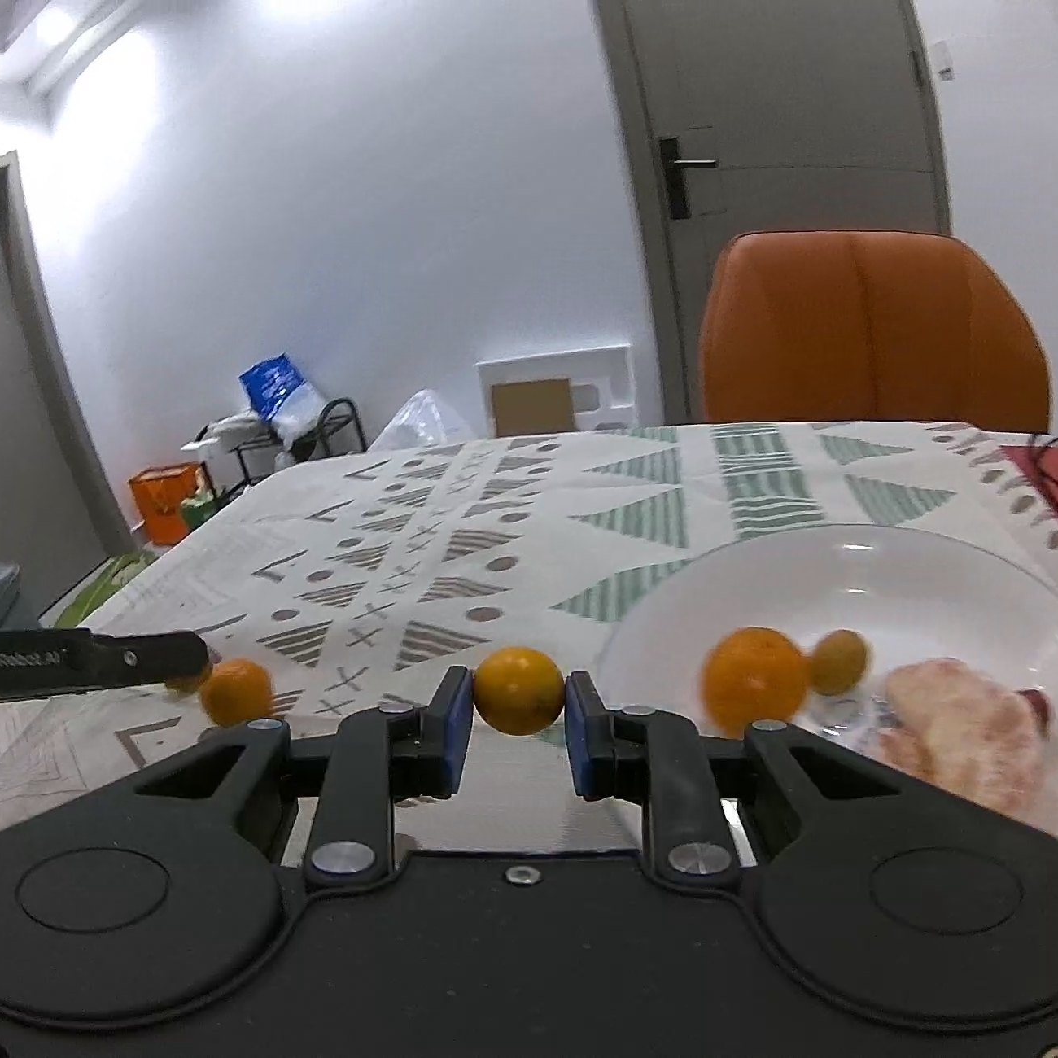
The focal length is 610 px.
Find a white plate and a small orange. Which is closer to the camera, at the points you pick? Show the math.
White plate: at (913, 570), depth ≈ 23.2 cm
Small orange: at (518, 690), depth ≈ 13.0 cm
Compare the depths: 13.0 < 23.2
Answer: small orange
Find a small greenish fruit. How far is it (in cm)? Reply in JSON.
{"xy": [840, 662], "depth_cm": 20.8}
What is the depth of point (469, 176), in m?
1.491
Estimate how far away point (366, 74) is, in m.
1.371
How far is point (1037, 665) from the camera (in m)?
0.172
